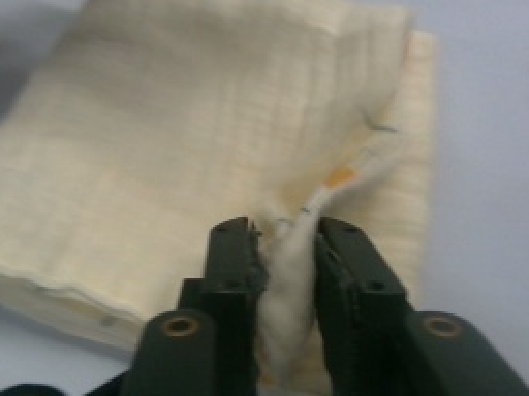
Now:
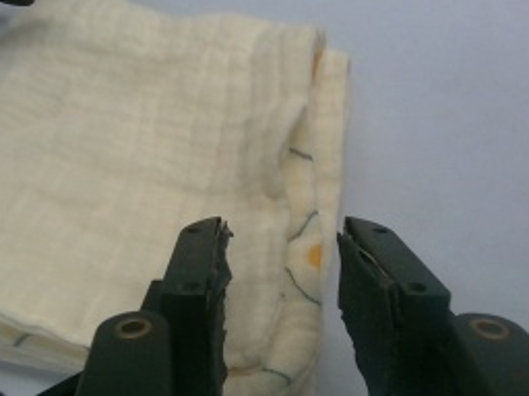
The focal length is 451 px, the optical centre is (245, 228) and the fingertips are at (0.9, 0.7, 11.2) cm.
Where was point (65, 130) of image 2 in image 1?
[146, 108]
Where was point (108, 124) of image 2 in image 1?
[188, 103]
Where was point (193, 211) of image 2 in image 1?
[271, 195]
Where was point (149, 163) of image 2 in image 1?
[230, 145]
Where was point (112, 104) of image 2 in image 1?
[192, 82]
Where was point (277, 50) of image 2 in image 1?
[365, 31]
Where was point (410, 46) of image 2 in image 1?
[501, 27]
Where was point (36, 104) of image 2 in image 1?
[117, 79]
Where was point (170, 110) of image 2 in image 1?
[251, 91]
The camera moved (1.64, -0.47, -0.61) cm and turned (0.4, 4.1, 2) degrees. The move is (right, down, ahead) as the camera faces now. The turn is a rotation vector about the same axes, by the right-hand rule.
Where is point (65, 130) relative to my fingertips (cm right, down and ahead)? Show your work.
Match in image 1: (146, 108)
Lens distortion: small
Without the rotation = (146, 108) rotated by (-0.4, -4.1, -2) degrees = (108, 113)
Shift in x = 108 - 65 = 43 px
Pixels from centre = 108 - 245 = -137 px
Depth = (focal length * move right - pixels from centre * move ahead) / shift = (451 * 1.64 - (-137) * (-0.61)) / 43 = (739.64 - 83.57) / 43 = 656.07 / 43 = 15.3 cm
Right of the camera = (x - centre x) * depth / focal length = (65 - 245) * 15.3 / 451 = -6.1 cm
Down from the camera = (y - centre y) * depth / focal length = (130 - 228) * 15.3 / 451 = -3.3 cm
Offset = (right, down, depth) - fingertips = (-6.1, -3.3, 15.3) - (0.9, 0.7, 11.2) = (-7.0, -4.0, 4.1) cm
If I closed now, would that point be between the fingertips? no
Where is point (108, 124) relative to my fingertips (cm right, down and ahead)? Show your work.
Match in image 1: (188, 103)
Lens distortion: small
Without the rotation = (188, 103) rotated by (-0.4, -4.1, -2) degrees = (151, 108)
Shift in x = 151 - 108 = 43 px
Pixels from centre = 151 - 245 = -94 px
Depth = (focal length * move right - pixels from centre * move ahead) / shift = (451 * 1.64 - (-94) * (-0.61)) / 43 = (739.64 - 57.34) / 43 = 682.3 / 43 = 15.9 cm
Right of the camera = (x - centre x) * depth / focal length = (108 - 245) * 15.9 / 451 = -4.8 cm
Down from the camera = (y - centre y) * depth / focal length = (124 - 228) * 15.9 / 451 = -3.7 cm
Offset = (right, down, depth) - fingertips = (-4.8, -3.7, 15.9) - (0.9, 0.7, 11.2) = (-5.7, -4.4, 4.7) cm
If I closed now, would that point be between the fingertips? no
